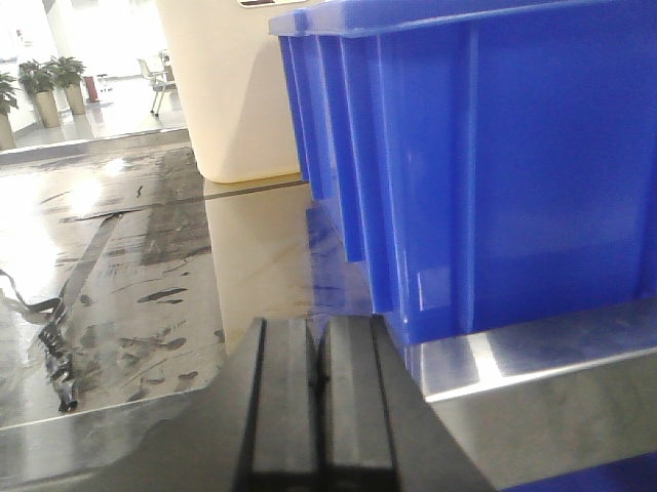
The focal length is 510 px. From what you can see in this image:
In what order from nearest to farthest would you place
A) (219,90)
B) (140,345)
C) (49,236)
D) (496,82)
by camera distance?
(496,82)
(140,345)
(49,236)
(219,90)

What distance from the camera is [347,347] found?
9.8 centimetres

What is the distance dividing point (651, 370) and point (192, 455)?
0.681 ft

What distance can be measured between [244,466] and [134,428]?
18.4 cm

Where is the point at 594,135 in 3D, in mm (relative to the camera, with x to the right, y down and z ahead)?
(121, -39, 223)

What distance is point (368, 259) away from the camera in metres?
0.25

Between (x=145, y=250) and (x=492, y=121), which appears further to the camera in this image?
(x=145, y=250)

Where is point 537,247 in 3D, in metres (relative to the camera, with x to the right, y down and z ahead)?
(0.103, 0.011, 0.239)

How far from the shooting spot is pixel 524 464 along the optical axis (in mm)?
217

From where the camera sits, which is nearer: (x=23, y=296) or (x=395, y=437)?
(x=395, y=437)

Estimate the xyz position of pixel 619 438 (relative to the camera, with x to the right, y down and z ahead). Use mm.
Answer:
(129, 91, 217)

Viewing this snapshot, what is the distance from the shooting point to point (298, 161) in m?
0.53

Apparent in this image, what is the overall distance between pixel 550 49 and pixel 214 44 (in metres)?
0.39

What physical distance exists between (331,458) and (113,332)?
0.28m

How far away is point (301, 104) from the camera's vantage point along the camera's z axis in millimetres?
413

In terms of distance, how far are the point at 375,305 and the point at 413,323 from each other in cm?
2.4

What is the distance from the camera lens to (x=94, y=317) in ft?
1.10

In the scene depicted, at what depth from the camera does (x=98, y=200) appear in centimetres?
58.7

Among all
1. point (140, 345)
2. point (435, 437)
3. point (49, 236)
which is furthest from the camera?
point (49, 236)

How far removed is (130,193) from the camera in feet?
1.97

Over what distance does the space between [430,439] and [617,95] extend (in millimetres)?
200

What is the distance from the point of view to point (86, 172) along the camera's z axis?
0.73 m
